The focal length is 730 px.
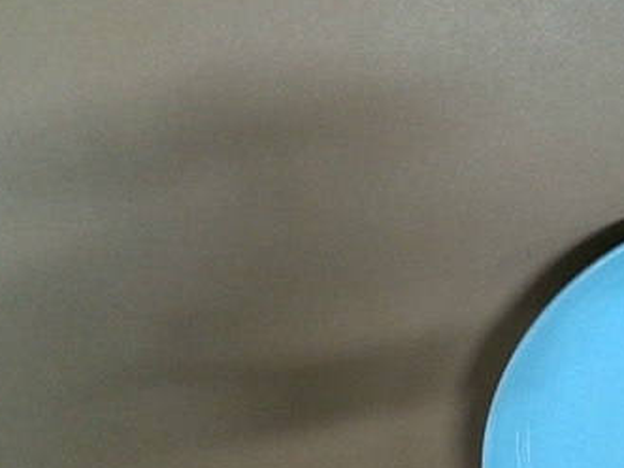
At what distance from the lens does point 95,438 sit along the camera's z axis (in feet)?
1.007

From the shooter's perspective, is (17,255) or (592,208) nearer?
(592,208)

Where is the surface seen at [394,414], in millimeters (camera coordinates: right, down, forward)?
(34, 73, 290)

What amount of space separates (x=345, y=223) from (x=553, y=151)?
0.081m

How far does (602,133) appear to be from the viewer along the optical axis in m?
0.257

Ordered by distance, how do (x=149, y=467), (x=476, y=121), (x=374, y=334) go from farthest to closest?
(x=149, y=467)
(x=374, y=334)
(x=476, y=121)

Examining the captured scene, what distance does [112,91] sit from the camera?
275 mm

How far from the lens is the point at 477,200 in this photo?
268mm

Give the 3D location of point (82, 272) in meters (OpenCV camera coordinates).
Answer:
(-0.086, 0.015, 0.292)

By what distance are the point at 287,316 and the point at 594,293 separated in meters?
0.117

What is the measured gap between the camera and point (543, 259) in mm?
269

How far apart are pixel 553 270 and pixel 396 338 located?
6.6 cm

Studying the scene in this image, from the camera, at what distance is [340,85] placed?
265mm

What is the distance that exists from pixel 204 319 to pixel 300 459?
0.070 metres

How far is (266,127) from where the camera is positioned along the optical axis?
0.271m

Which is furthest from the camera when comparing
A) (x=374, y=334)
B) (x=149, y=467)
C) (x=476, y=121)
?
(x=149, y=467)

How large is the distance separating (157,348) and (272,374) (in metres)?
0.046

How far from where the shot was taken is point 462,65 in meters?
0.258

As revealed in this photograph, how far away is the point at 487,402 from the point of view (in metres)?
0.285

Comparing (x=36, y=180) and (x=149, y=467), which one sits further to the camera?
(x=149, y=467)

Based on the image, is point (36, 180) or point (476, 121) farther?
point (36, 180)

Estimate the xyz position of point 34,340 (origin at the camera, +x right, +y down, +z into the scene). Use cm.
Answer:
(-10.7, 4.2, 30.0)

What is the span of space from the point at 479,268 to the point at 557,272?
0.098 ft
